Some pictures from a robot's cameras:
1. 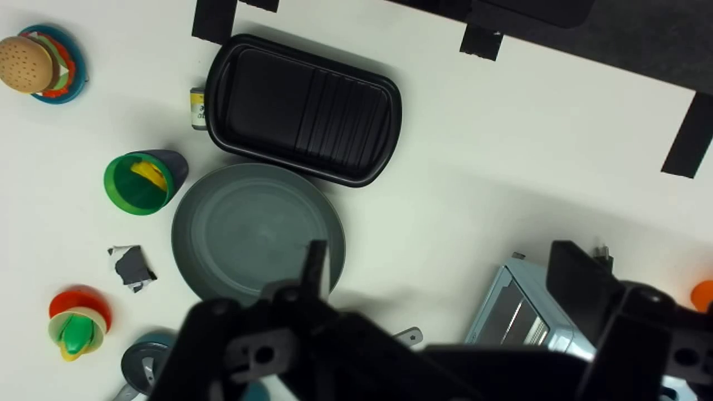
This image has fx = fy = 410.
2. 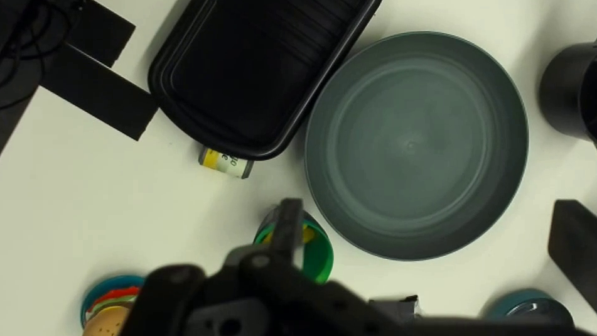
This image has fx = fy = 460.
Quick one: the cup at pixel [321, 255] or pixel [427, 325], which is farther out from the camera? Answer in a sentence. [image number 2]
I'd go with the cup at pixel [321, 255].
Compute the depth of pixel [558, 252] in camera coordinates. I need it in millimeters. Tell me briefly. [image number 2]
Maybe 147 mm.
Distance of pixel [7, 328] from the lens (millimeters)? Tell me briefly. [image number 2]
Close to 529 mm.
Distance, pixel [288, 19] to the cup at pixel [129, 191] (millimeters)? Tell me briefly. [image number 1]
Around 304 mm, point to point.
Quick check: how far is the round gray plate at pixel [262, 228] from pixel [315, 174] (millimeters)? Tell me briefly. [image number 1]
Best guess: 128 mm.
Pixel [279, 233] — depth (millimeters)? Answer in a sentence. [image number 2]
That's 131 mm.
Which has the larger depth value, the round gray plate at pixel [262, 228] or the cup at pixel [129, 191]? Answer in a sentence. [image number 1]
The round gray plate is deeper.
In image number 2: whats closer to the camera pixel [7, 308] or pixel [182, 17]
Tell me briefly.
Pixel [182, 17], it seems.
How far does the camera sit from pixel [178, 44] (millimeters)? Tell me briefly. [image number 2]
458 mm, roughly.
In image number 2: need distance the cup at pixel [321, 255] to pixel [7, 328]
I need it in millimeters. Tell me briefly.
Around 351 mm, point to point.
